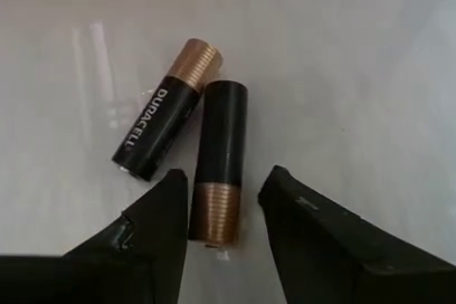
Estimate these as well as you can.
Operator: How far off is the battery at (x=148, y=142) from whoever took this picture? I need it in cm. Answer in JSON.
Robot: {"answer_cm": 10.3}
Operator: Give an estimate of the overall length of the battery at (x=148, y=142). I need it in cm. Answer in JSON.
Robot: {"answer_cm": 4.5}
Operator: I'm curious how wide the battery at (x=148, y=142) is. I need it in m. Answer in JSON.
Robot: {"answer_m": 0.012}
